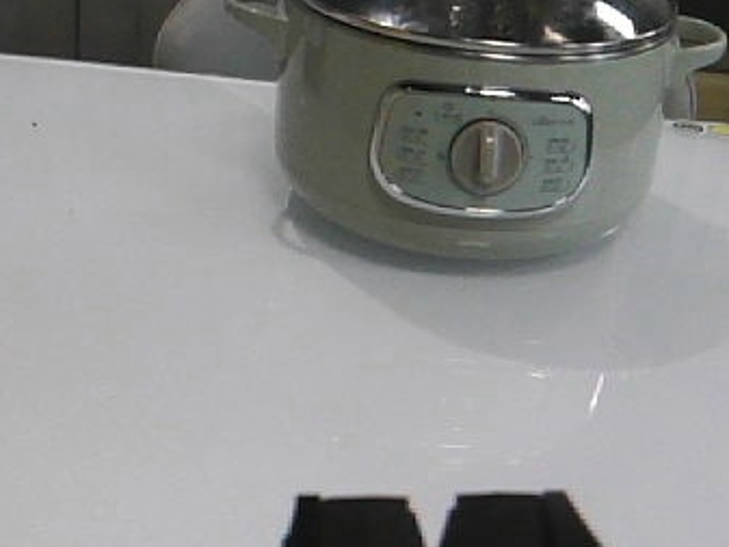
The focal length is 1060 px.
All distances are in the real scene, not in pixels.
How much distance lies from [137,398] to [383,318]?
14.2 cm

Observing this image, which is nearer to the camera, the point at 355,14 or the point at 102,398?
the point at 102,398

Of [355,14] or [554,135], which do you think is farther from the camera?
[355,14]

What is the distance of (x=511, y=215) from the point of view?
1.921ft

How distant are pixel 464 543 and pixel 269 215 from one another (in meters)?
0.579

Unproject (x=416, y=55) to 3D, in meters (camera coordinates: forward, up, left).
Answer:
(0.559, 0.115, -0.027)

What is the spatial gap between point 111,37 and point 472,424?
1.166 m

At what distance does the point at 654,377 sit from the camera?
21.51 inches

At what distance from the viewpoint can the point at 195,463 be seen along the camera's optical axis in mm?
470

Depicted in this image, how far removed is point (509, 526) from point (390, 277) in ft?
1.678

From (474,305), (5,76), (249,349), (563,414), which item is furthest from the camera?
(5,76)

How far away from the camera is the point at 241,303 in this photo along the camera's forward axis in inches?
23.04

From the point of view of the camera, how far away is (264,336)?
55.9cm

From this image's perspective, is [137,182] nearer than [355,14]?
No

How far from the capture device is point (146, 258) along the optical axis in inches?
24.55

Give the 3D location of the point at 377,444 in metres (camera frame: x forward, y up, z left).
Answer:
(0.484, -0.078, -0.006)

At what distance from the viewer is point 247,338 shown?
1.825 ft

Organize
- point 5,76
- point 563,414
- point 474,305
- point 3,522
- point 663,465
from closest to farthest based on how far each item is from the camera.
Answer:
point 3,522 → point 663,465 → point 563,414 → point 474,305 → point 5,76

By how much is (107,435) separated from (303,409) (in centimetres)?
8.9

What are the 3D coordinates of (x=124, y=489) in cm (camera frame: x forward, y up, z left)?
(45.3, -9.1, 10.0)

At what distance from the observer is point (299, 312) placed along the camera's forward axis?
1.910 feet

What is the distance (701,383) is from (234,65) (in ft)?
1.846

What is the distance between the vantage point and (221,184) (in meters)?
0.715
